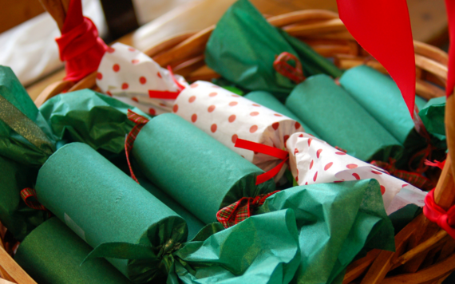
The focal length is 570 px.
The range from the camera to the red ribbon bow at 133,136 is 38.4 cm.
